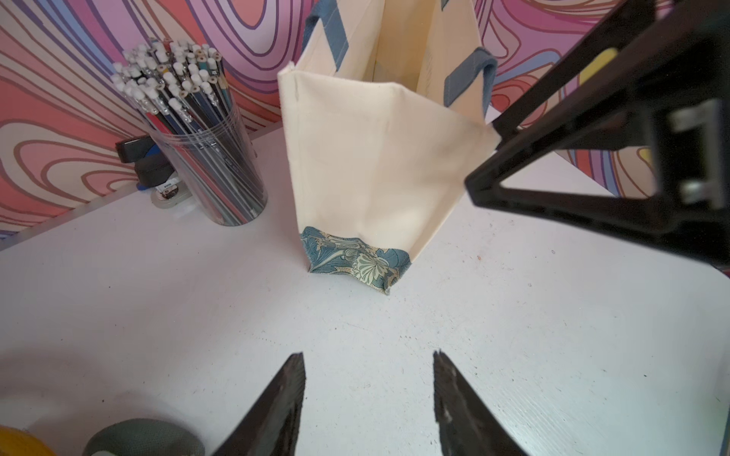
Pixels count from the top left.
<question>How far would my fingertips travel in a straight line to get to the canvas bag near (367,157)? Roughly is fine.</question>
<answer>5 inches</answer>
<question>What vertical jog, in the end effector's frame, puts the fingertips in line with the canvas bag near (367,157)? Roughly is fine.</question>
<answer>up: 2 inches</answer>
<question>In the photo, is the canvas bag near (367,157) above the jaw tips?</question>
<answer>yes</answer>
